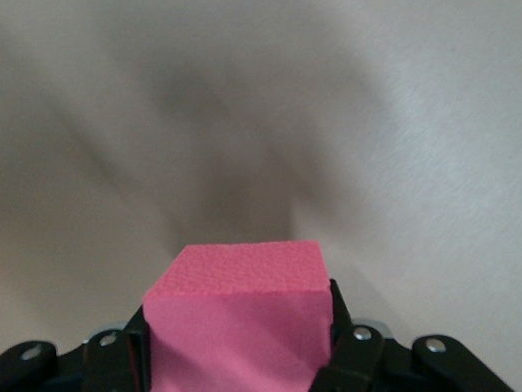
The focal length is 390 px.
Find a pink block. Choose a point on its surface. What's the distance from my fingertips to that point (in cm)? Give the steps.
Where the fingertips would meet: pixel (247, 294), depth ≈ 16.4 cm
Pink block: pixel (237, 314), depth ≈ 11.9 cm
Ahead = object depth − fingertip depth = 11.9 − 16.4 = -4.5 cm
Right of the fingertips ≈ 0.0 cm
Down from the fingertips ≈ -1.0 cm
Total distance = √(ahead² + right² + down²) = √((-4.5)² + 0.0² + (-1.0)²) = 4.6 cm
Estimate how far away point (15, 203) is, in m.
0.243
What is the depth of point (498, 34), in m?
0.185
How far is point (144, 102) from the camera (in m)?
0.219
